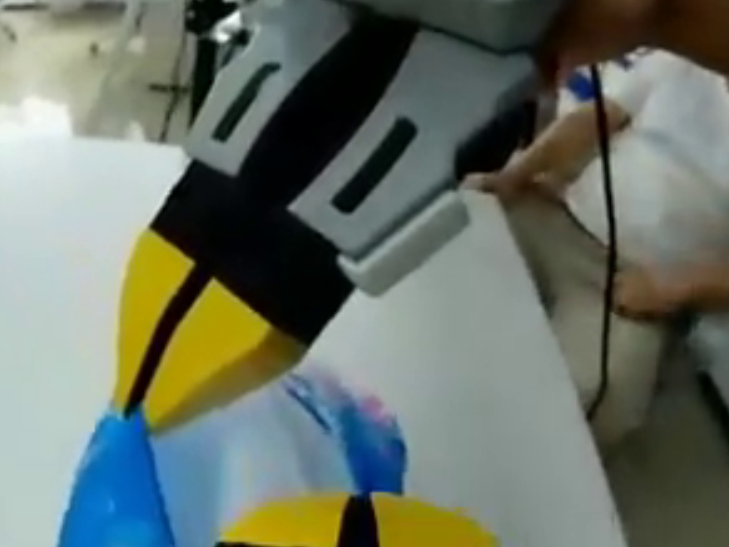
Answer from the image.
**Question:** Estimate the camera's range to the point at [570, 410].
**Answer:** 36 cm or so.

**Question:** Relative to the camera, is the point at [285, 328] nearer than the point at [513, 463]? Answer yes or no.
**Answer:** yes

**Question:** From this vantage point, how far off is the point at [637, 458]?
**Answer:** Estimated at 129 cm.

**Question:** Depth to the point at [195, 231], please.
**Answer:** The camera is 12 cm from the point at [195, 231].

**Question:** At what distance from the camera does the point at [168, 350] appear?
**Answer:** It's roughly 12 cm from the lens.

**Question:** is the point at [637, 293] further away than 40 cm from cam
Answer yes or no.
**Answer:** yes

